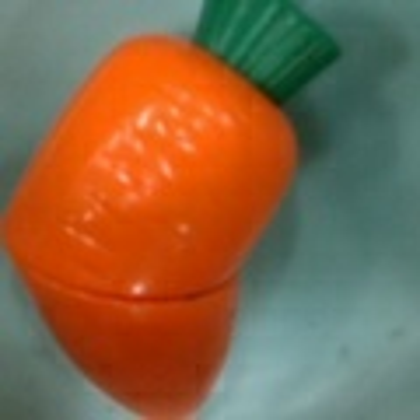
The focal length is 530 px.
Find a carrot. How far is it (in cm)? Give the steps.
Position in the image: (131, 229)
Edges: (45, 143), (264, 227)
Apparent span = sqrt((264 - 45)**2 + (227 - 143)**2) = 235 px
True span ~ 3.3 cm
Distance from the camera = focal length * true span / apparent span = 530 * 3.3 / 235 = 7.4 cm
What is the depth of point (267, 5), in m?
0.078
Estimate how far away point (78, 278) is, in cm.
7.2
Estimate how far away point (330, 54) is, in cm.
8.4
